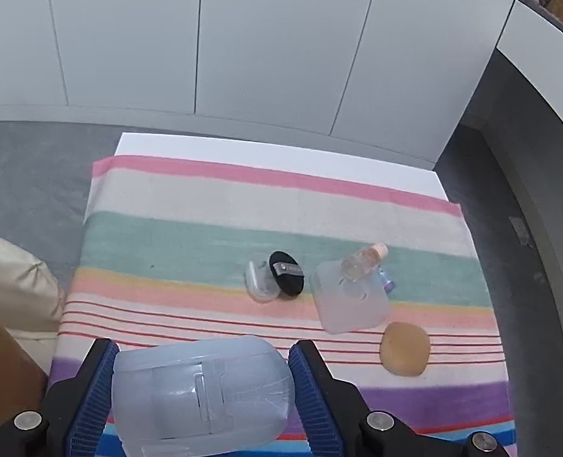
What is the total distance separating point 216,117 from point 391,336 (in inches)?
40.40

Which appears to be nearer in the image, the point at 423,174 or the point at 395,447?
the point at 395,447

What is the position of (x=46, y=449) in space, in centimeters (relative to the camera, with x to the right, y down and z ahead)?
(-4.7, 4.7, 5.7)

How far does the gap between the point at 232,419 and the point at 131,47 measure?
118.4cm

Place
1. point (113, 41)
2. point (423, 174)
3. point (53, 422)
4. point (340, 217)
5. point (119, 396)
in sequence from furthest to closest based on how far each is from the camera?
point (113, 41) > point (423, 174) > point (340, 217) > point (119, 396) > point (53, 422)

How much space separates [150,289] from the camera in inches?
15.24

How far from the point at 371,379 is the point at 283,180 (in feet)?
0.98

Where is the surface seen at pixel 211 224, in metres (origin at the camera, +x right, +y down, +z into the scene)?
(-0.086, -0.005, 0.462)

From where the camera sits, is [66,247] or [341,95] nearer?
[66,247]

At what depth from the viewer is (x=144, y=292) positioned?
383 millimetres

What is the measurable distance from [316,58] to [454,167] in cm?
83.5

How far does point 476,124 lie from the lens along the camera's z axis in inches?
71.95

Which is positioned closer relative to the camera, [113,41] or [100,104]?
[113,41]

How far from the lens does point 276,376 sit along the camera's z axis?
0.356 ft

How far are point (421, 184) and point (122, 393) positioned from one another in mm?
607

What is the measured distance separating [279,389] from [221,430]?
22mm

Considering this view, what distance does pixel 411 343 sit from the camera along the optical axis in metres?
0.40

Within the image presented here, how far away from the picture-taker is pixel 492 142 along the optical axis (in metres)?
1.75

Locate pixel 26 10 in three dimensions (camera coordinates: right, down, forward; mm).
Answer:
(-754, -729, 841)

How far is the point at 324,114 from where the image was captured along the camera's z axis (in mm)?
1226

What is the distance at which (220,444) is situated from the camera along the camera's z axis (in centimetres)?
10.3

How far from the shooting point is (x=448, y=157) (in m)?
1.57

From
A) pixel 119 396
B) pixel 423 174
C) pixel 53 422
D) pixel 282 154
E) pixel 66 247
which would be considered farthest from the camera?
pixel 66 247
